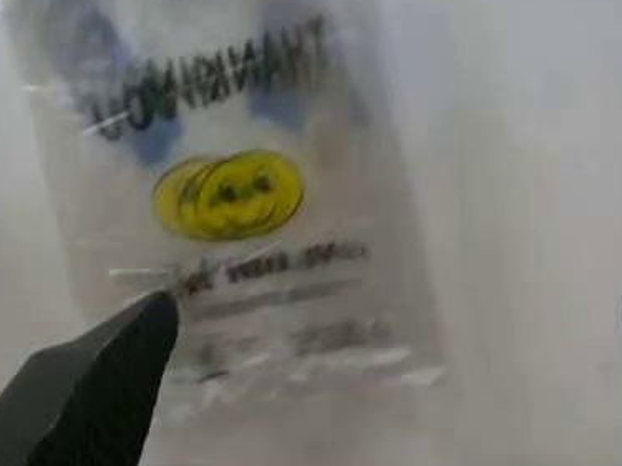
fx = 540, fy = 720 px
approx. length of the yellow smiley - 14 centimeters.
